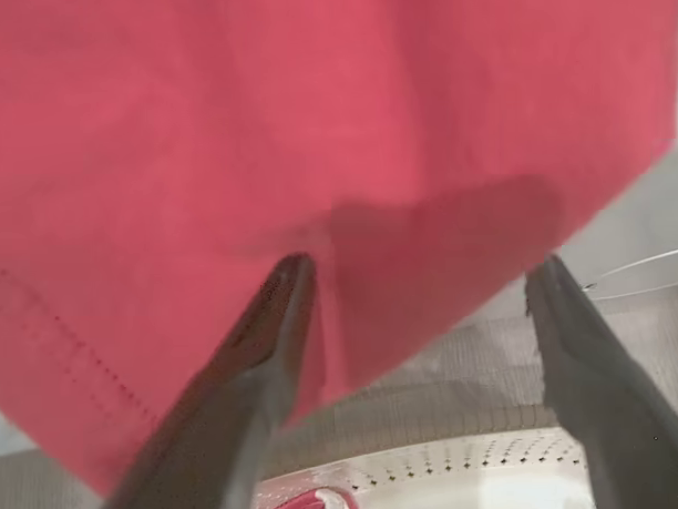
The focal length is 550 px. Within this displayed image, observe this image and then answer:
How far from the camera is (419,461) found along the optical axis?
332 millimetres

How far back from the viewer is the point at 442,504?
1.228 ft

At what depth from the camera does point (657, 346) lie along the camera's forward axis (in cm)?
40.5

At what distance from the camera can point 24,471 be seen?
18.30 inches

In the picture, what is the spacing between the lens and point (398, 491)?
14.95 inches
